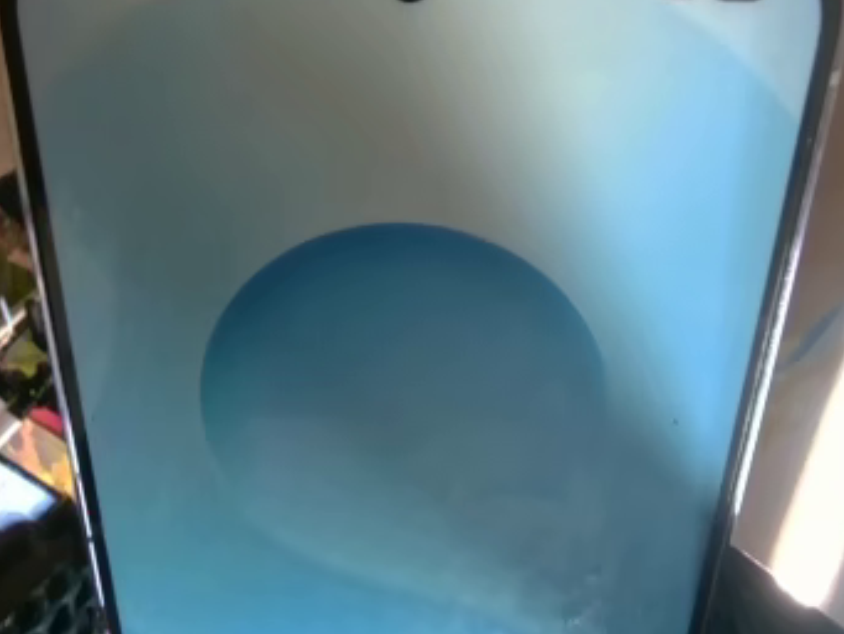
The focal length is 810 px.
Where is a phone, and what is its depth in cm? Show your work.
Pixel: (417, 132)
Endpoints: (50, 321), (775, 321)
Span in pixels = 775 − 50 = 725 px
True span ≈ 7.0 cm
Distance = focal length × true span / span in pixels = 810 × 7.0 / 725 = 7.8 cm
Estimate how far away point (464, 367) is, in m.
0.082
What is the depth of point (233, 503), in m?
0.088
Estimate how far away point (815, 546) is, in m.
2.115
